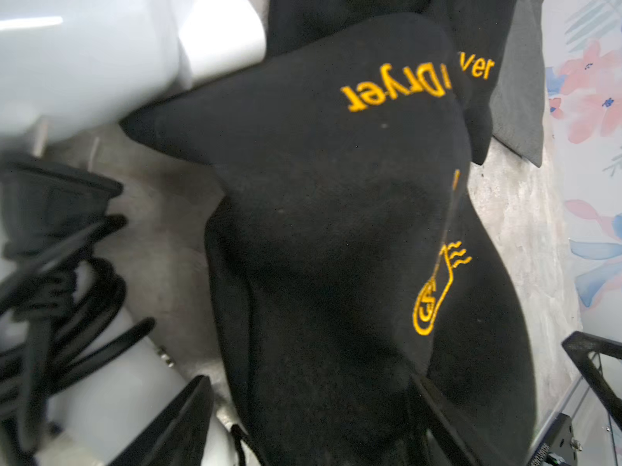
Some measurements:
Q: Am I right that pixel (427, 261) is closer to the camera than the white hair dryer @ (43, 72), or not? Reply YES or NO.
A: NO.
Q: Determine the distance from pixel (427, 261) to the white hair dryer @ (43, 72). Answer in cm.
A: 12.4 cm.
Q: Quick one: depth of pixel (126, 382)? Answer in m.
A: 0.081 m.
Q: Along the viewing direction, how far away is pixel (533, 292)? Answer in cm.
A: 34.7 cm.
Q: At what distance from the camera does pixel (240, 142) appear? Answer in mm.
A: 79 mm.
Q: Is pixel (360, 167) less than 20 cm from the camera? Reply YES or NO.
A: YES.
